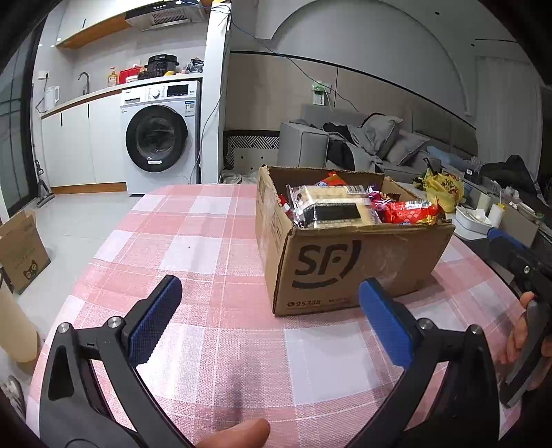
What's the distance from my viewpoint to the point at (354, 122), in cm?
236.0 centimetres.
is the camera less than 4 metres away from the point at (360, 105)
Yep.
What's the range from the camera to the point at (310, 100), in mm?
2299 millimetres.
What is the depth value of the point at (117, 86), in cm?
135.2 centimetres.
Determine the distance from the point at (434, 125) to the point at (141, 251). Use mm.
3982 millimetres.
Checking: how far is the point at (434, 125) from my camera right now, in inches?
96.6 inches.
